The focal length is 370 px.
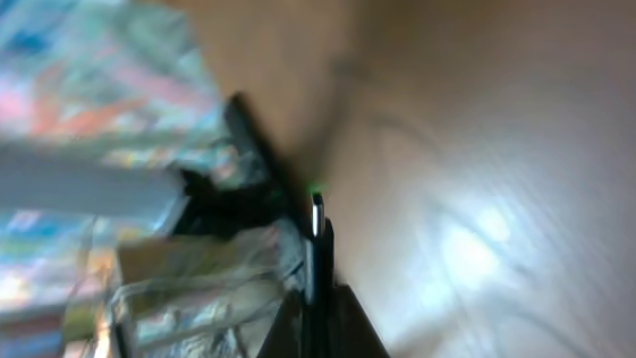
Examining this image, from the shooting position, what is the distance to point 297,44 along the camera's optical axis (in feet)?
1.584

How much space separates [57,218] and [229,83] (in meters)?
0.391

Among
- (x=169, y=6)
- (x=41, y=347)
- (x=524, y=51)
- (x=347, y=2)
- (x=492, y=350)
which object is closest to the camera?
(x=524, y=51)

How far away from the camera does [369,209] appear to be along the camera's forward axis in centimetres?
40.5

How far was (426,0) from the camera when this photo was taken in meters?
0.336

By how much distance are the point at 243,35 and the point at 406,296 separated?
1.505 feet

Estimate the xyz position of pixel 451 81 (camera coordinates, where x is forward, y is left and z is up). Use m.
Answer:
(0.322, -0.116, 0.085)

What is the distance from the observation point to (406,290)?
1.218ft

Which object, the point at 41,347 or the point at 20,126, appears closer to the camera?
the point at 20,126

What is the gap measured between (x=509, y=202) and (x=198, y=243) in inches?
12.24

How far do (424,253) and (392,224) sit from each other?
0.145 ft

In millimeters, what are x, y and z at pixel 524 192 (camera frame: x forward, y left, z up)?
(283, -157, -10)

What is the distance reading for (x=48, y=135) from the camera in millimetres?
913

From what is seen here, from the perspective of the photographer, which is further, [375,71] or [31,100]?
[31,100]

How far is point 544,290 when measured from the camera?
0.276 metres

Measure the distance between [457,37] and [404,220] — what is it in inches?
6.82

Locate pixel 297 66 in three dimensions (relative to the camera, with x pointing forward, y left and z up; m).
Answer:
(0.486, 0.027, 0.149)

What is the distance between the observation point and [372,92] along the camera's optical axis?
391mm

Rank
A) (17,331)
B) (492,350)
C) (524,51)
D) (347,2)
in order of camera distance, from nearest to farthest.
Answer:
(524,51)
(492,350)
(347,2)
(17,331)

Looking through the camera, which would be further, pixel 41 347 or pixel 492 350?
pixel 41 347

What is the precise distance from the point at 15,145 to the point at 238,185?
28.6 cm

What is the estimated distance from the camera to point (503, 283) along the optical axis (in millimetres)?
298

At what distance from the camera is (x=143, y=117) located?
99.9 centimetres
